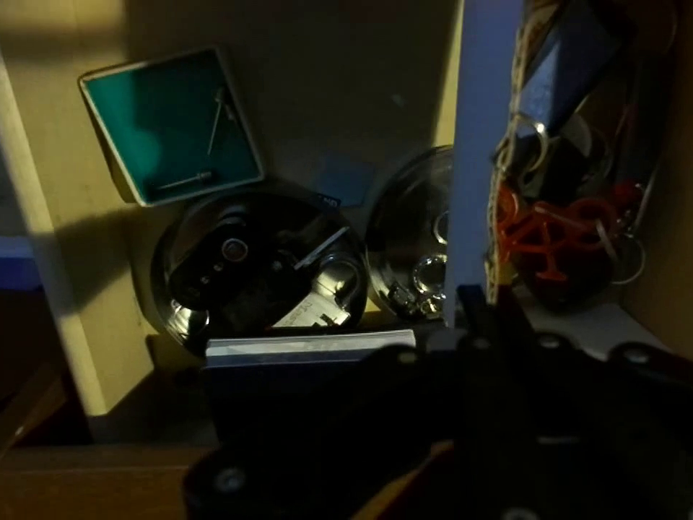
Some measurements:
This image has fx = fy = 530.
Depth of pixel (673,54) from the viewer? Close to 20 cm.
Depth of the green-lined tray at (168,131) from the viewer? Close to 29 cm.
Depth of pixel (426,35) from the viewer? Close to 27 cm.
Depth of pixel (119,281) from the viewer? Close to 32 cm.
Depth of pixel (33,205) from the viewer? Close to 24 cm.
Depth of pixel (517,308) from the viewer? Close to 15 cm.
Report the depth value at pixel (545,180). Pixel (545,180) sits about 20 cm away.
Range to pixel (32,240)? 25 cm or so.
